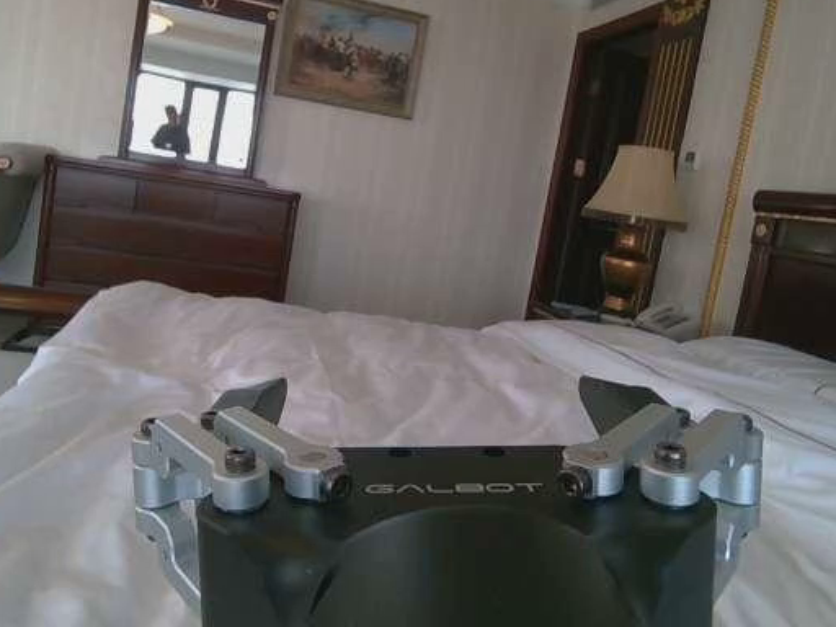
### I'd like to know the width of the framed painting. Roughly is fine.
It's about 0.8m across.

### Which would the camera see as farther away: the framed painting or the lamp?
The framed painting is further.

### Tell me how far into the scene the dark dresser sits, measured from the camera. Roughly is fine.
3.0m, roughly.

